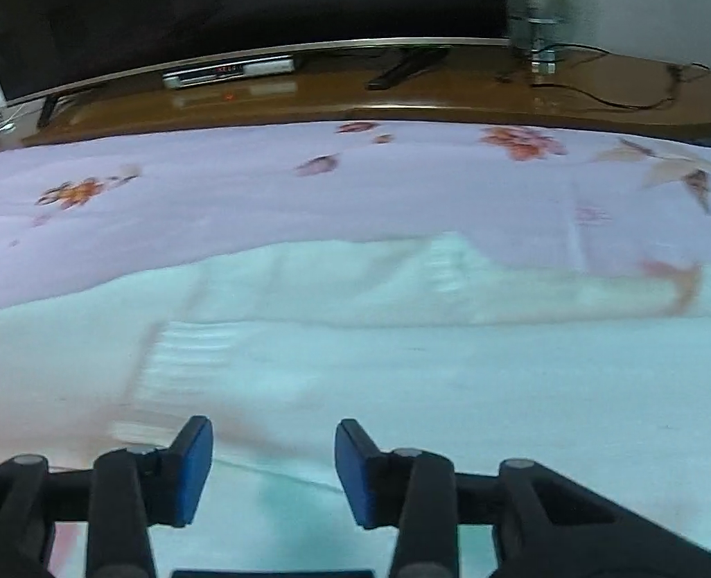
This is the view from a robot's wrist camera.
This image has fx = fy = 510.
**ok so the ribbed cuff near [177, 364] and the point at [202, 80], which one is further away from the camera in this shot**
the point at [202, 80]

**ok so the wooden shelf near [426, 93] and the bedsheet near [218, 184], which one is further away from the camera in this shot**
the wooden shelf

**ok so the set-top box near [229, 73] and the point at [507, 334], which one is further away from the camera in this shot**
the set-top box near [229, 73]

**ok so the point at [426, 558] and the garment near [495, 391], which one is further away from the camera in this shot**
the garment near [495, 391]

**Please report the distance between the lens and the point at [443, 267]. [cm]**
28.3 cm

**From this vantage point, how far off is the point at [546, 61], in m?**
0.870 m

